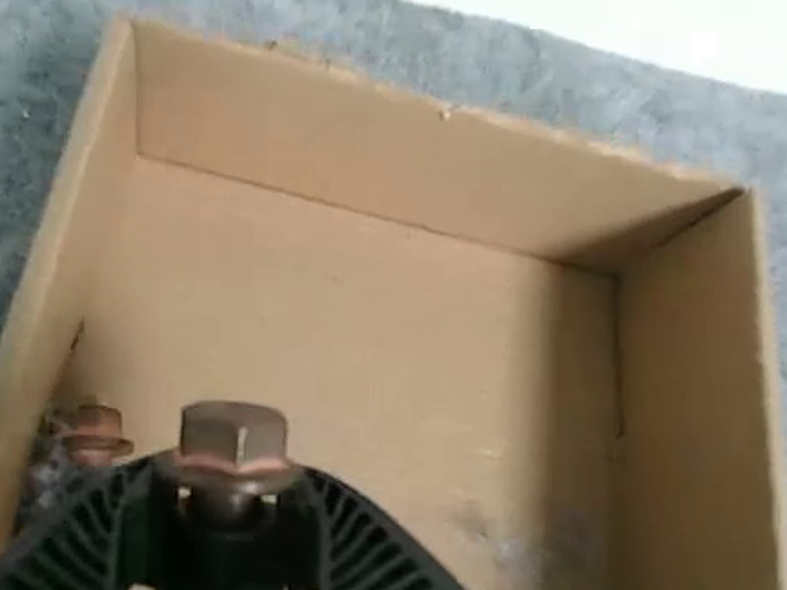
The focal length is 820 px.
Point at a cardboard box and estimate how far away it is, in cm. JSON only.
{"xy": [501, 319], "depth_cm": 22.1}
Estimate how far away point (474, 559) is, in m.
0.20
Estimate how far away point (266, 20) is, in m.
0.24
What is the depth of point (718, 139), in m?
0.26
